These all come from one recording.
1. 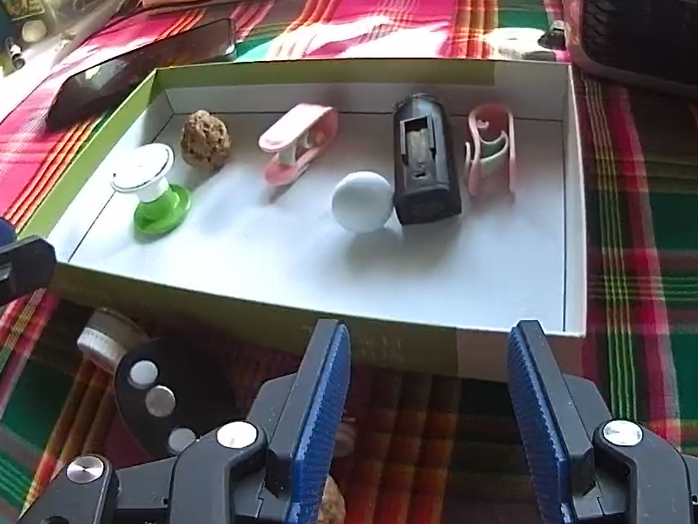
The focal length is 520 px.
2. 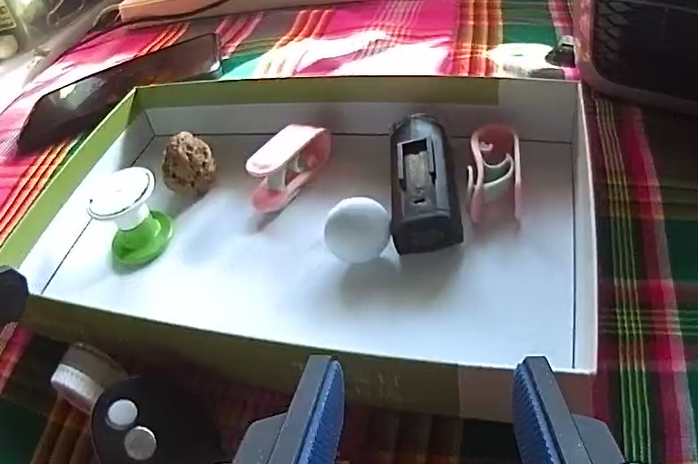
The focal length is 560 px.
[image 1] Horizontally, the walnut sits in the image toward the left.
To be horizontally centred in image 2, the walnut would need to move right.
